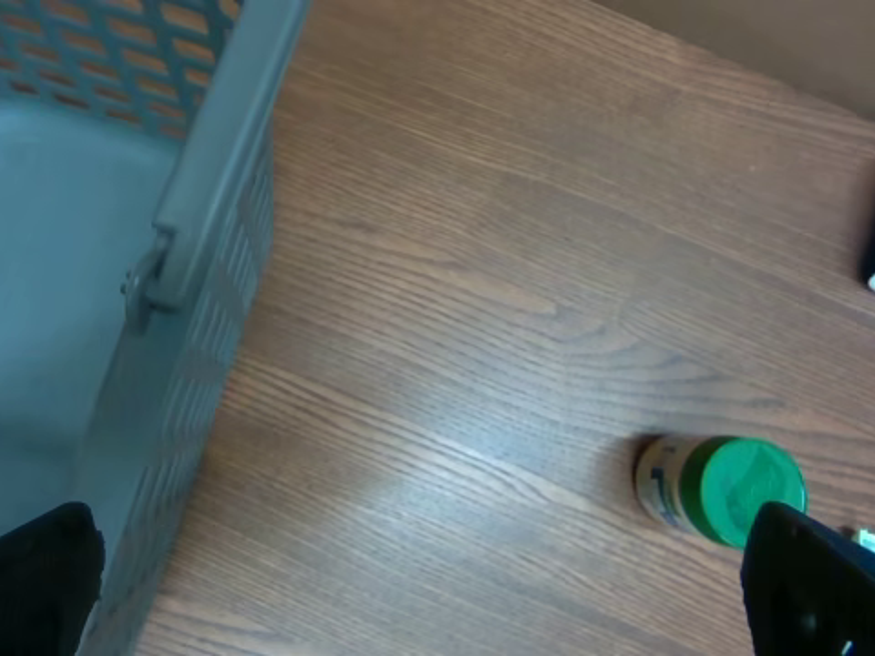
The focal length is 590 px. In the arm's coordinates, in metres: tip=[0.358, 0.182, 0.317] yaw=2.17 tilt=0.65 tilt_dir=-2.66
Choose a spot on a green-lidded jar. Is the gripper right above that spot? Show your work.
Green-lidded jar: pixel (708, 476)
Where the gripper would land: (350, 463)
Gap right in the picture ~ 0.172 m
Gap up in the picture ~ -0.001 m
Picture right, in the arm's axes = (cos(yaw), sin(yaw)) = (cos(2.17), sin(2.17)) = (-0.564, 0.826)
Picture up, in the arm's axes = (-sin(yaw), cos(yaw)) = (-0.826, -0.564)
Move = gap right * picture right + gap up * picture up = 0.172 * (-0.564, 0.826) + (-0.001) * (-0.826, -0.564) = (-0.096, 0.143) m
New position = tip + move = (0.358, 0.182) + (-0.096, 0.143) = (0.262, 0.325) m
Length of the move = sqrt((-0.096)**2 + 0.143**2) = 0.172 m
Lined up (within 0.02 m)? 0.172 >= 0.02, so no
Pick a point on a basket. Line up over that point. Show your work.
Basket: pixel (39, 143)
Where the gripper would land: (350, 463)
Gap right in the picture ~ -0.228 m
Gap up in the picture ~ 0.223 m
Picture right, in the arm's axes = (cos(yaw), sin(yaw)) = (cos(2.17), sin(2.17)) = (-0.564, 0.826)
Picture up, in the arm's axes = (-sin(yaw), cos(yaw)) = (-0.826, -0.564)
Move = gap right * picture right + gap up * picture up = -0.228 * (-0.564, 0.826) + 0.223 * (-0.826, -0.564) = (-0.056, -0.314) m
New position = tip + move = (0.358, 0.182) + (-0.056, -0.314) = (0.302, -0.132) m
Length of the move = sqrt((-0.056)**2 + (-0.314)**2) = 0.319 m
Lined up before moving (within 0.02 m)? 0.319 >= 0.02, so no
